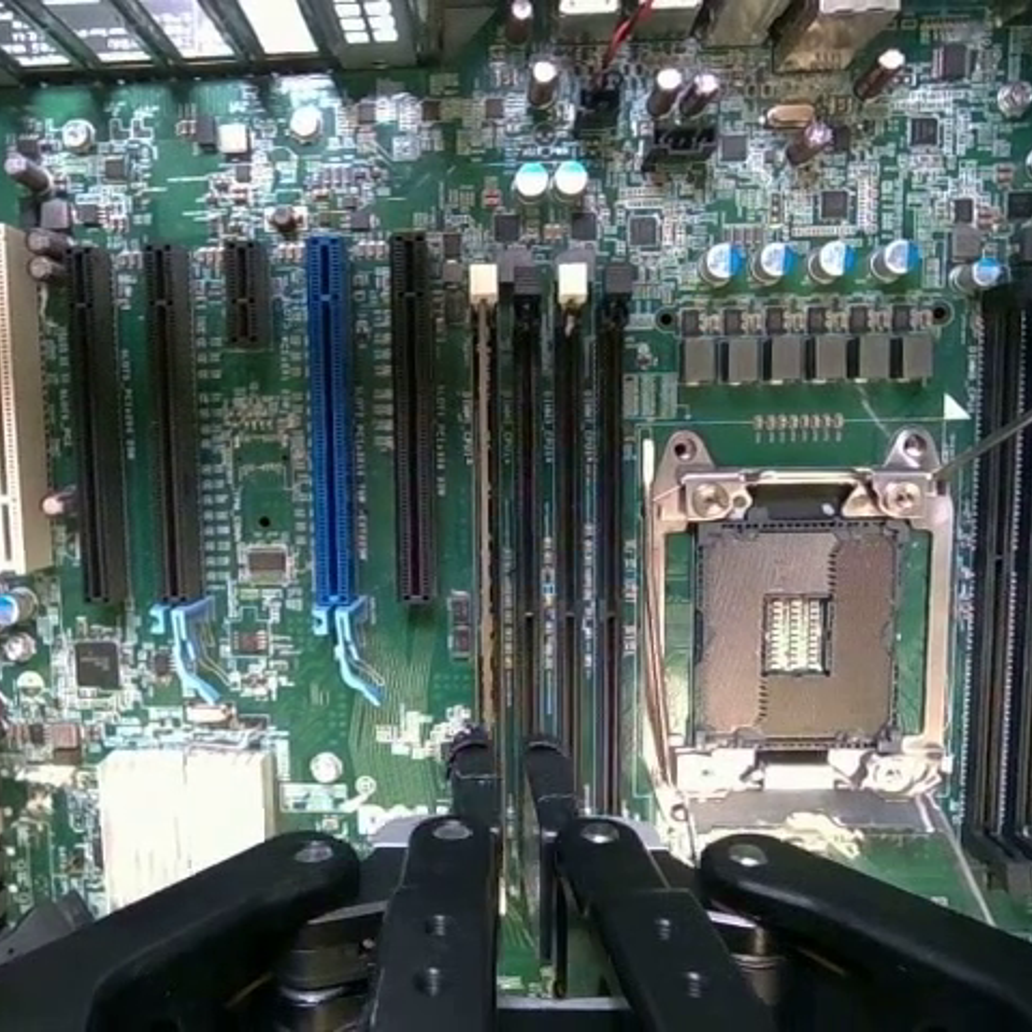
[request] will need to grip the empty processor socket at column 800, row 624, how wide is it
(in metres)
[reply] Around 0.048 m, I'd say.
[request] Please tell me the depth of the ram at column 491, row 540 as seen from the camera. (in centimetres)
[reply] Around 21.5 cm.
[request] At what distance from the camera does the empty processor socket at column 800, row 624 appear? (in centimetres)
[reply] The camera is 21.4 cm from the empty processor socket at column 800, row 624.
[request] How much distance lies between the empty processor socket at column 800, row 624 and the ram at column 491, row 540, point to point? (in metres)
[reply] 0.081 m
